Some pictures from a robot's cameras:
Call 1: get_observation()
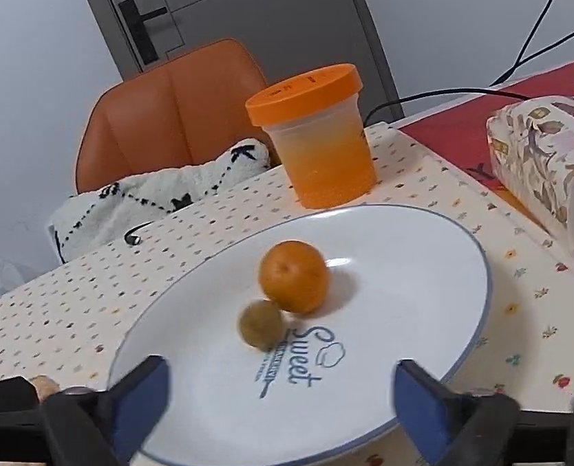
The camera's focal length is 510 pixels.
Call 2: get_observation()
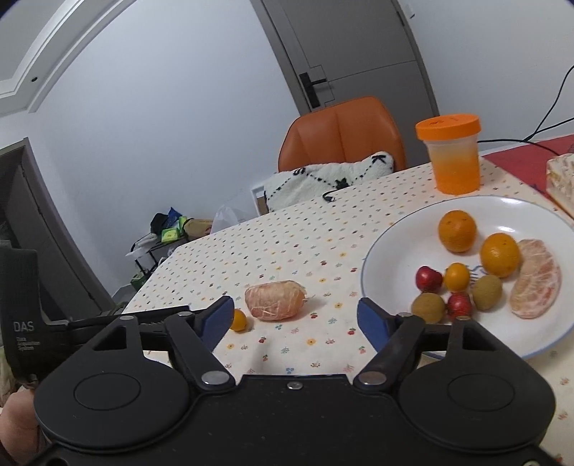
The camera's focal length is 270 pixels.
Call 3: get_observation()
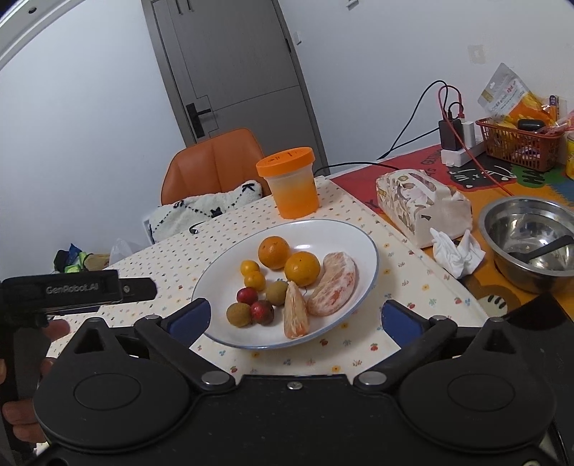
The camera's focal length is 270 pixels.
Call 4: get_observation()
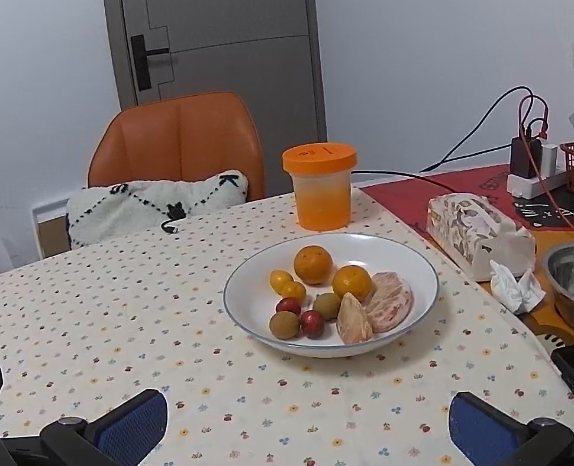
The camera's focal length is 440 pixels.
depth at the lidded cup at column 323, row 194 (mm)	592
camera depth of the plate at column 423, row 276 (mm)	418
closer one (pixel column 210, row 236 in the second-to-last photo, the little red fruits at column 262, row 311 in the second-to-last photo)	little red fruits at column 262, row 311 in the second-to-last photo
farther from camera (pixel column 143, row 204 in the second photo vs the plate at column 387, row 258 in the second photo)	pixel column 143, row 204 in the second photo
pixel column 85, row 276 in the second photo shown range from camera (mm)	2106
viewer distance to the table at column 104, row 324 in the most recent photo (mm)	461
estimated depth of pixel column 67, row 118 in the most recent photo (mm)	1629
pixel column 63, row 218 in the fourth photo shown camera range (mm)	1657
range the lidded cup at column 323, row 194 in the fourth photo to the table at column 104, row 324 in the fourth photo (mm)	323
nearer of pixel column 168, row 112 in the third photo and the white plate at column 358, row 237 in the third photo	white plate at column 358, row 237 in the third photo
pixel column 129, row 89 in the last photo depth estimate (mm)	1669
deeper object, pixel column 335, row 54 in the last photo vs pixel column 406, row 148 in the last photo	pixel column 335, row 54 in the last photo
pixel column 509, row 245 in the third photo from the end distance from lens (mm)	167
